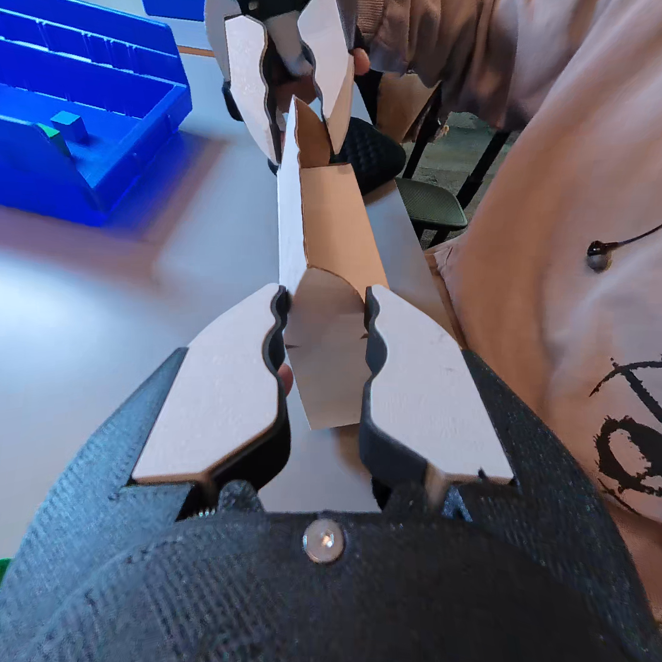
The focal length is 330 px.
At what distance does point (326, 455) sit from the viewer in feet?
0.790

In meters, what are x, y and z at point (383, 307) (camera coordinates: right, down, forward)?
(0.017, -0.008, 0.111)

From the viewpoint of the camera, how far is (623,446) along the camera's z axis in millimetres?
244

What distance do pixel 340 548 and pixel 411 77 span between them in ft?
3.734

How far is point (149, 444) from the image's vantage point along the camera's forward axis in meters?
0.068

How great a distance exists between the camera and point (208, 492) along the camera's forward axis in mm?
65

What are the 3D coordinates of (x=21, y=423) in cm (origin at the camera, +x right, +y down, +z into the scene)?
(-19.8, 5.8, 21.3)

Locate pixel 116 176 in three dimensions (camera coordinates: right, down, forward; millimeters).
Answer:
(-189, -137, 282)

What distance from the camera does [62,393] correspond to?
0.743 feet

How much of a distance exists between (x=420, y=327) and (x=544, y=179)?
0.946 feet

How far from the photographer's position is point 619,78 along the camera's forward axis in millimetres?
258

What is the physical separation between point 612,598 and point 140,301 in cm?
30.4

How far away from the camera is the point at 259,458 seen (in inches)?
2.80

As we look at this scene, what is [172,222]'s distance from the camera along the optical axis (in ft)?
1.057

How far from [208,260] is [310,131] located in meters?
0.158

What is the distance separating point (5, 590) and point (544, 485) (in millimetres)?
87

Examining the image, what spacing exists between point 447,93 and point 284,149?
13.11 inches

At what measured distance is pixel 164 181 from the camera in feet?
1.147
